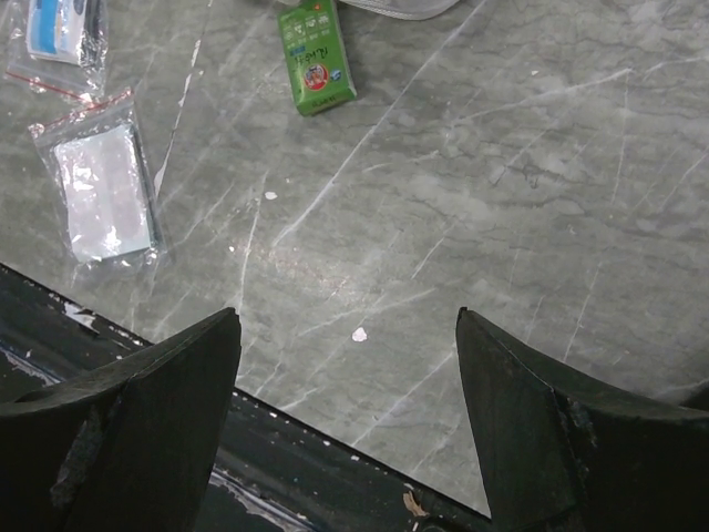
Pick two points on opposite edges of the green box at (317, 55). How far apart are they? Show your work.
Physical span ≈ 3.6 cm
Edges: (286, 62), (345, 49)
Span in the image = √((345 − 286)² + (62 − 49)²) = 60 px
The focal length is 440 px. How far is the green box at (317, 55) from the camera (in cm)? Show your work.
Depth = focal length × physical span / span in the image = 440 × 3.6 / 60 = 26.4 cm
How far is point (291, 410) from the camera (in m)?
0.29
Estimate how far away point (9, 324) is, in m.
0.35
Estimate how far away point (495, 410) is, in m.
0.10
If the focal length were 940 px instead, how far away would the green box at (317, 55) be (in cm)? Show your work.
Depth = focal length × physical span / span in the image = 940 × 3.6 / 60 = 56.4 cm
